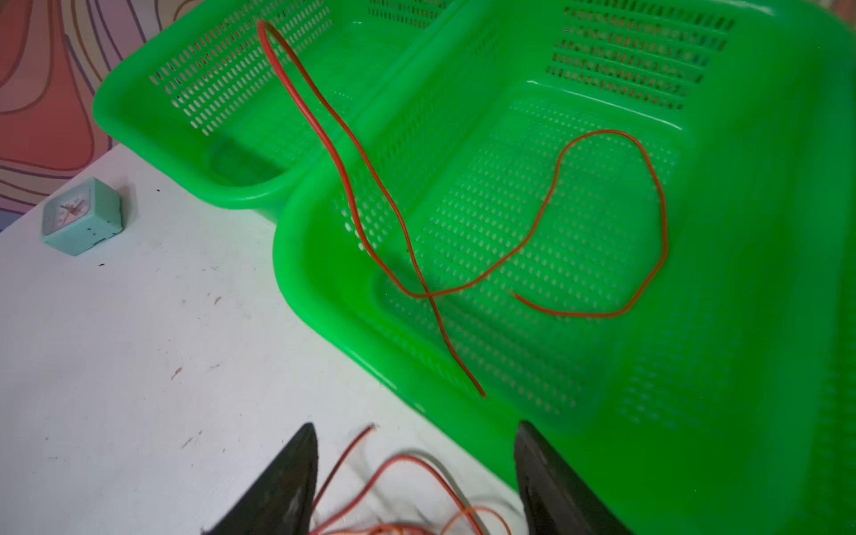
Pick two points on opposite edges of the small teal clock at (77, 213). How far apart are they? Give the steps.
Real size ≈ 6.1 cm
Edges: (66, 191), (94, 244)
Size in pixels = √((94 - 66)² + (244 - 191)²) = 60 px
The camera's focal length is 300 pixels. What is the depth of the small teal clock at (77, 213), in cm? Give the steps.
Distance from the camera = focal length · real size / size in pixels = 300 · 6.1 / 60 = 30.5 cm
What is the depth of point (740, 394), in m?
0.130
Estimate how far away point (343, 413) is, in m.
0.227
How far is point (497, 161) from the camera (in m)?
0.304
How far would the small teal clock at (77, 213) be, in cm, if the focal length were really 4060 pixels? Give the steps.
Distance from the camera = focal length · real size / size in pixels = 4060 · 6.1 / 60 = 412.8 cm
